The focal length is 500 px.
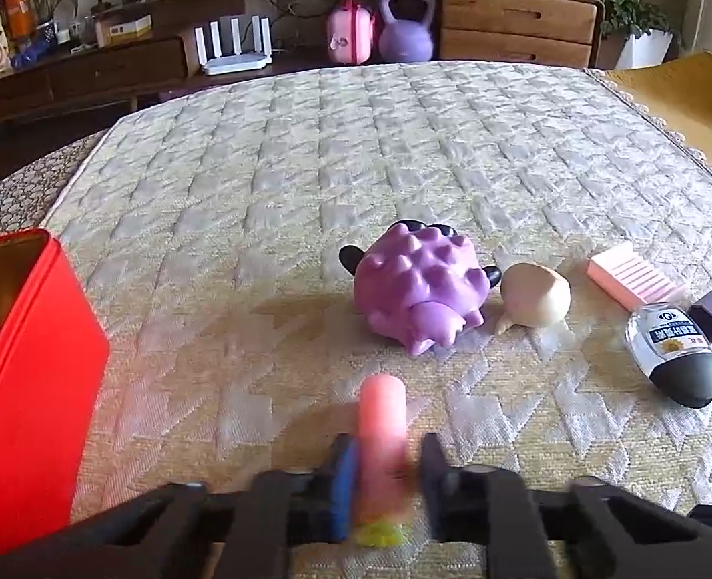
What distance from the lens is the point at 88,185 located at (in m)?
0.33

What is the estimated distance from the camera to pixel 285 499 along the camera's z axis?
0.283ft

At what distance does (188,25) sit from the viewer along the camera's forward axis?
4.982 feet

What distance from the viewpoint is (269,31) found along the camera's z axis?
1675 mm

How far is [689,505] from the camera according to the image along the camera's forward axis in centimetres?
13.9

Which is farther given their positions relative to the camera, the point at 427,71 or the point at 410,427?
the point at 427,71

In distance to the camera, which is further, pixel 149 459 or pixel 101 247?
pixel 101 247

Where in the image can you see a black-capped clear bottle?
(676, 356)

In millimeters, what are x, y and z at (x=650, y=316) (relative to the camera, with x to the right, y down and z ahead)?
(128, 10, 190)

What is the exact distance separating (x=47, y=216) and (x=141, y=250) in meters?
0.11

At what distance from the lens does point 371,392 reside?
0.16 m

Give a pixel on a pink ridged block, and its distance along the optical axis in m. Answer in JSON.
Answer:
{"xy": [636, 276], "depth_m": 0.223}

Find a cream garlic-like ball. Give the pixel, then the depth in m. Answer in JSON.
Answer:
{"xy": [536, 296], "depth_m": 0.195}

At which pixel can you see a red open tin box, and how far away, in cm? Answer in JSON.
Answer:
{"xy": [12, 363], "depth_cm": 13.2}

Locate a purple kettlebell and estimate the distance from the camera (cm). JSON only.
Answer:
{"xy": [407, 26], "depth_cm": 142.5}

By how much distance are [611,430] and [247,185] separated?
9.93 inches

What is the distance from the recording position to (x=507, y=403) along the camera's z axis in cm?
18.1

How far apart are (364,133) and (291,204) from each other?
0.11 metres

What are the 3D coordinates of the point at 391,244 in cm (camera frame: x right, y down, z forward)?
(1.3, -1.7, 18.6)

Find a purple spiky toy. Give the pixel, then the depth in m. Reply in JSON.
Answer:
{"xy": [422, 293], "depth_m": 0.175}

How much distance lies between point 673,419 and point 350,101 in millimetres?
358

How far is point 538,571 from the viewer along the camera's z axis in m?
0.06

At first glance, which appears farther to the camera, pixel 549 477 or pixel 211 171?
pixel 211 171
